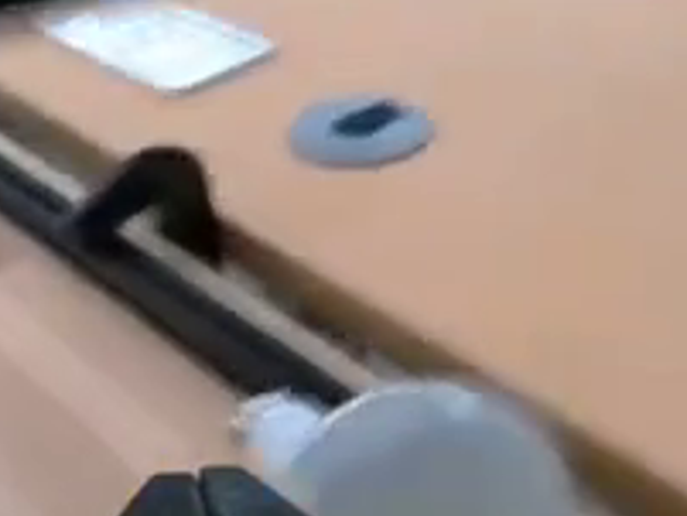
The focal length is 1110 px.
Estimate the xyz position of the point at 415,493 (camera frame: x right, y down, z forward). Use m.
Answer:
(0.018, 0.062, 0.299)

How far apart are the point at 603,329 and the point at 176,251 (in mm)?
175

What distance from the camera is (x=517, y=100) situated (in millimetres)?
613

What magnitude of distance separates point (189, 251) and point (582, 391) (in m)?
0.182

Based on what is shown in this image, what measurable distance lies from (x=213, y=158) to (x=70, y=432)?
0.689 ft

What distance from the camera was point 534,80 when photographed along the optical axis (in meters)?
0.630

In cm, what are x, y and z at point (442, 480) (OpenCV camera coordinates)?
(2.5, 5.9, 30.2)

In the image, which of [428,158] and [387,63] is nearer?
[428,158]

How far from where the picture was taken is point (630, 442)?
0.405 metres

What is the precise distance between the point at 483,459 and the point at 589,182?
26.3 centimetres

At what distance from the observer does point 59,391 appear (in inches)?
16.84

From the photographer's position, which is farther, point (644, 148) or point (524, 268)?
point (644, 148)

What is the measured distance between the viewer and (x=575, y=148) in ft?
1.873

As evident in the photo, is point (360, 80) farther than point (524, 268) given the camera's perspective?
Yes

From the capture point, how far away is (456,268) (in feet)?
1.622

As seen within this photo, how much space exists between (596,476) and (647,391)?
1.79 inches

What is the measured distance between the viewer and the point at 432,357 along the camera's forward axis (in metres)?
0.449

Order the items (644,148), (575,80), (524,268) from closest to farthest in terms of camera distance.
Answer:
(524,268), (644,148), (575,80)

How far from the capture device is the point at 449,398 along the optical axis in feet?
1.002

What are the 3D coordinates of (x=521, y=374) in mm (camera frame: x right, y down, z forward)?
(63, 44, 436)

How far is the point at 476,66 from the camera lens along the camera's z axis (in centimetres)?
65.0

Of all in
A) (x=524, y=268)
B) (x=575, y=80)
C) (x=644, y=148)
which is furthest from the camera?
(x=575, y=80)

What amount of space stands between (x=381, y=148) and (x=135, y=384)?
0.672ft
